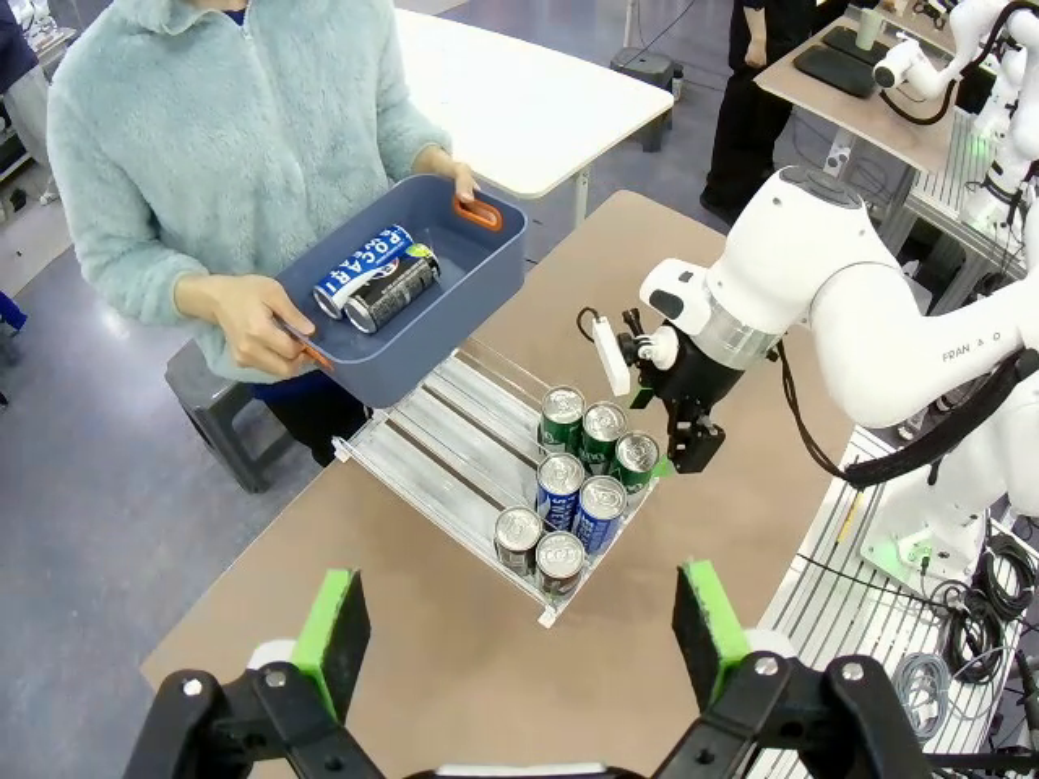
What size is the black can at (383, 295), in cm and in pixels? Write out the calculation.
True size ~ 12.4 cm
Edge pixels: (352, 323), (432, 252)
Size in pixels = sqrt((432 - 352)**2 + (323 - 252)**2) = 107 px
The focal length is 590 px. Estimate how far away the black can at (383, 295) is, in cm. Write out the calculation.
Distance = focal length * true size / size in pixels = 590 * 12.4 / 107 = 68.4 cm
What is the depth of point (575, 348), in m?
0.900
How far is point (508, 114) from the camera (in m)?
1.283
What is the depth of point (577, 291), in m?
0.963
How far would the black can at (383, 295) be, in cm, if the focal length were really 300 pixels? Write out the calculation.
Distance = focal length * true size / size in pixels = 300 * 12.4 / 107 = 34.8 cm
